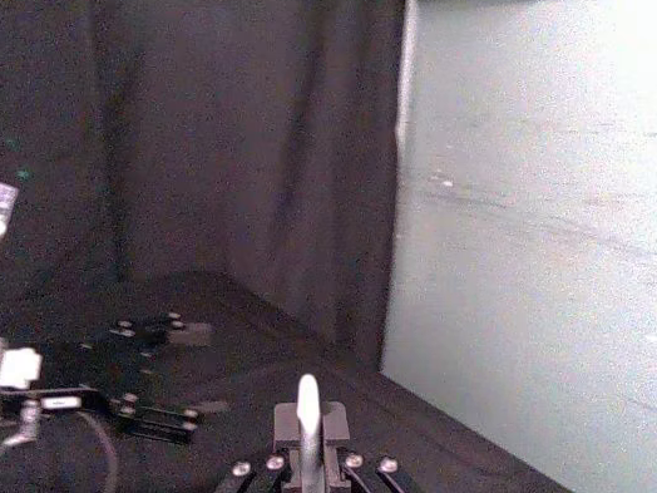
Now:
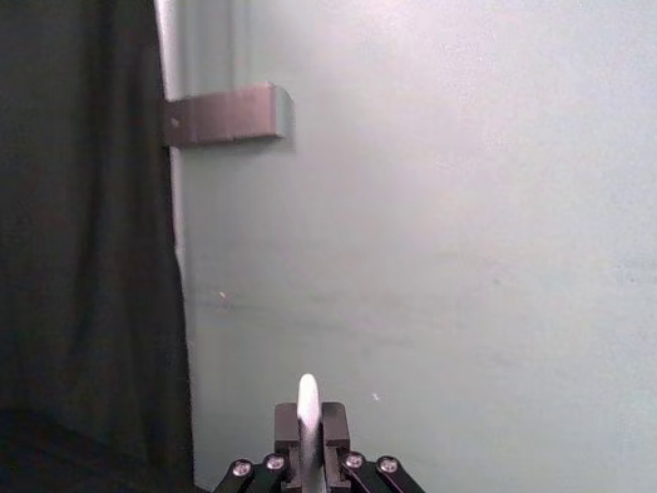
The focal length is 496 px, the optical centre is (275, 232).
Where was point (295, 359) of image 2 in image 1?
[537, 272]
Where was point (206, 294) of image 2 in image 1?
[427, 181]
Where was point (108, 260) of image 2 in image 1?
[321, 129]
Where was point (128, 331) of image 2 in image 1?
[333, 212]
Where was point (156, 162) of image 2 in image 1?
[389, 15]
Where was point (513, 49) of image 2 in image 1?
out of view
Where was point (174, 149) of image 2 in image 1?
[411, 0]
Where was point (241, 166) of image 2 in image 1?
[504, 19]
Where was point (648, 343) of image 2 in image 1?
out of view
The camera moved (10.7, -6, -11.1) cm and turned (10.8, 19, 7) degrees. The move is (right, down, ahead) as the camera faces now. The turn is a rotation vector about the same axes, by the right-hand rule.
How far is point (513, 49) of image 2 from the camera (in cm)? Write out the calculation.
In image 1: out of view, so can't triangulate
Depth ≈ 65.3 cm
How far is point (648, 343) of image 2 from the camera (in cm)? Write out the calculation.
In image 1: out of view, so can't triangulate
Depth ≈ 60.3 cm
